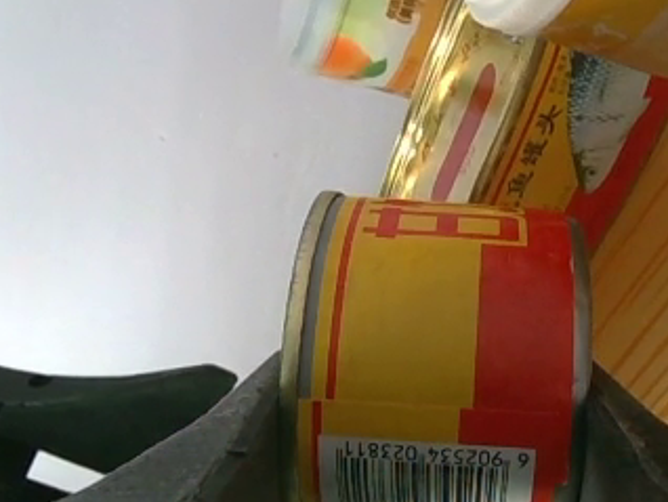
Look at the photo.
measured depth of the point at x=515, y=49: 20.9 centimetres
closest between the flat oval tin near x=490, y=122 and the point at x=3, y=13: the flat oval tin near x=490, y=122
viewer distance to the point at x=164, y=34: 71.6 centimetres
depth to the point at x=576, y=282: 12.0 centimetres
